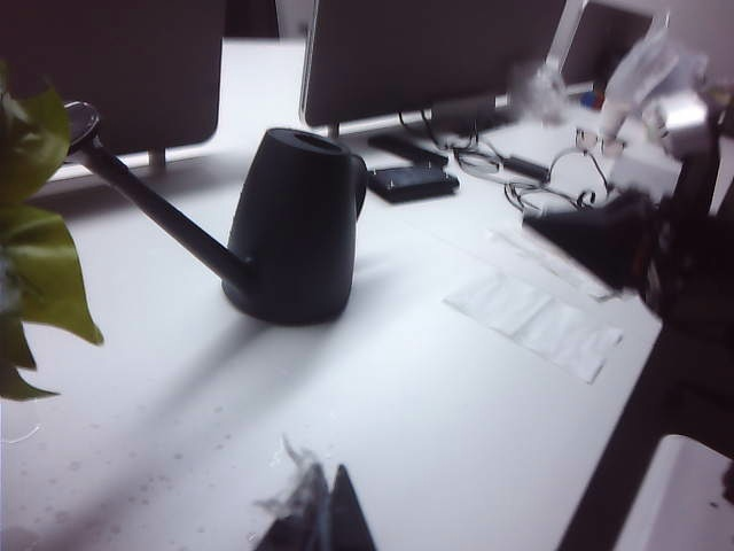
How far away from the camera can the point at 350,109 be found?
3.487 ft

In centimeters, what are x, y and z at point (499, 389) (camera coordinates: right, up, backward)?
(11.8, -10.9, -50.2)

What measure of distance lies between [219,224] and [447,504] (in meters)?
0.45

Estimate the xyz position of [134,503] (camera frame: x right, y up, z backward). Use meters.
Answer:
(-0.155, -0.145, -0.335)

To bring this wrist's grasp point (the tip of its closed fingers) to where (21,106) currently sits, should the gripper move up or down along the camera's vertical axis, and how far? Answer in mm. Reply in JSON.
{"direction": "up", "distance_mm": 111}

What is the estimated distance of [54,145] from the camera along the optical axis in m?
0.23

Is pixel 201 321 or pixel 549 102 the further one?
pixel 549 102

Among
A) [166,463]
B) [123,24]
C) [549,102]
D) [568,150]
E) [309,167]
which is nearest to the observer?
[166,463]

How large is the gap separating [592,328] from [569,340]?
51mm

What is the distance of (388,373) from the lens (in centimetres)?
49.0

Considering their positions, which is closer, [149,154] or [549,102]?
[149,154]

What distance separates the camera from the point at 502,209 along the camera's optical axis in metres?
0.91

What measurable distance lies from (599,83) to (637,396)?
193.8 centimetres

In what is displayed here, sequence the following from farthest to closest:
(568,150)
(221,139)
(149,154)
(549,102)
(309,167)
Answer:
(549,102), (568,150), (221,139), (149,154), (309,167)

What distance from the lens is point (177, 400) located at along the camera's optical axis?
16.32 inches

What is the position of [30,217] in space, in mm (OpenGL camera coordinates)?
(-136, 23, -205)

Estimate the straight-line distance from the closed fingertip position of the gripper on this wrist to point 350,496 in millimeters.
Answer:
296

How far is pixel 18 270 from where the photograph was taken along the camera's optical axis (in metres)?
0.19

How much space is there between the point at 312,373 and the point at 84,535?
208 millimetres

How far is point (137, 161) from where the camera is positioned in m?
0.78

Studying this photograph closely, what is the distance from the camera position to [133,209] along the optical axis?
2.155 ft

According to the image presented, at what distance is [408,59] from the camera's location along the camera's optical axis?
43.71 inches

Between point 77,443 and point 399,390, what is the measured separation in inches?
10.00

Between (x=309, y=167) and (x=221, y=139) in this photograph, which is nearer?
(x=309, y=167)

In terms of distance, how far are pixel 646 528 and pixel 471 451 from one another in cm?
14.0

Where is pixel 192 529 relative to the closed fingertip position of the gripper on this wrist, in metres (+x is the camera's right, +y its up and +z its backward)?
(-0.106, -0.121, -0.233)

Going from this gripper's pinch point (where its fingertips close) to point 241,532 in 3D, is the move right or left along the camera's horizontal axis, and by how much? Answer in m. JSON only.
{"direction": "left", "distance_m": 0.077}
